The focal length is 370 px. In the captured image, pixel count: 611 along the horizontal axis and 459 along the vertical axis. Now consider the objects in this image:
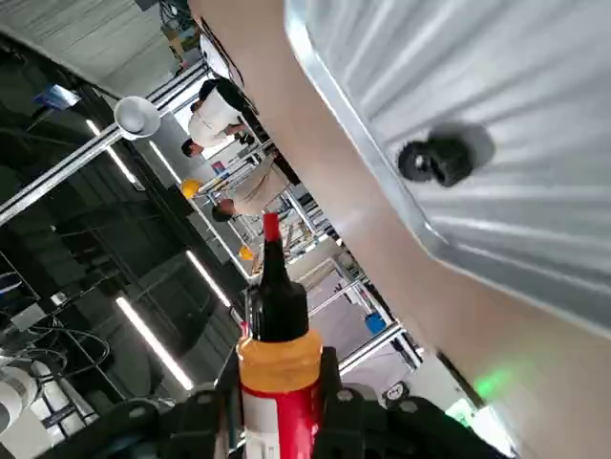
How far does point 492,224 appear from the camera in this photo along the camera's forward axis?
0.18 meters

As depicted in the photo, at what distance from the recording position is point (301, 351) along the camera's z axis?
126mm

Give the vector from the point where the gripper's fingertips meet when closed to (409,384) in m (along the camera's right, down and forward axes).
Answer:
(0.211, 0.250, 0.575)

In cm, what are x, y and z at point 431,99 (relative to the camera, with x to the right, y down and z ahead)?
(5.4, -5.7, 15.9)

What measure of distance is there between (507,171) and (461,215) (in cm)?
7.0

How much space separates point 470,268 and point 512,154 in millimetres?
108

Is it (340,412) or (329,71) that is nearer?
(340,412)

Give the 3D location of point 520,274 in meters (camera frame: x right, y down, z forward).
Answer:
(0.105, 0.021, 0.180)

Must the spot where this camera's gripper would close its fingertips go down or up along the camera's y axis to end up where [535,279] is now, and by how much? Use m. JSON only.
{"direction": "up", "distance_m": 0.032}

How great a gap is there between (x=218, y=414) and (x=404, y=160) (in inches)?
5.64

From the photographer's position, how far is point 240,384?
128 millimetres

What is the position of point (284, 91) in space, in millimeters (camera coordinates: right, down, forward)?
(-29, -185, 488)

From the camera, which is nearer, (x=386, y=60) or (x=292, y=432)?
(x=292, y=432)

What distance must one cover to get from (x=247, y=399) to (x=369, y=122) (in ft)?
0.62

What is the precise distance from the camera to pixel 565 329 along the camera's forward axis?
0.625 ft

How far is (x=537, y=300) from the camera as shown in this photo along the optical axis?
0.17 metres

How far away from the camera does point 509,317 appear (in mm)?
259

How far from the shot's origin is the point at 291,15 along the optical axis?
22.8 centimetres

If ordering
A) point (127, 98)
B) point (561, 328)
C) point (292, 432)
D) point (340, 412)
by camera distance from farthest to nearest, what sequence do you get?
point (127, 98)
point (561, 328)
point (292, 432)
point (340, 412)

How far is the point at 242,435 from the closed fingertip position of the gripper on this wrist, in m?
0.03

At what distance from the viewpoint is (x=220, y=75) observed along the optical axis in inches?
42.53

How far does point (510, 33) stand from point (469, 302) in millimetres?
275

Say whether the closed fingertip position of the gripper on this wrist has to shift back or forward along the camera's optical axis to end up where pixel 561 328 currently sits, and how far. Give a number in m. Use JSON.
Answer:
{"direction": "forward", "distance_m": 0.038}

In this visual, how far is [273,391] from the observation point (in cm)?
12.1

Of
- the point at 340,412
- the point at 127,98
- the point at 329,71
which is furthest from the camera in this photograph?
the point at 127,98

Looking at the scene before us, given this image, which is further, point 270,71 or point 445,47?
point 270,71

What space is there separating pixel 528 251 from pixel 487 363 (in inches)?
12.43
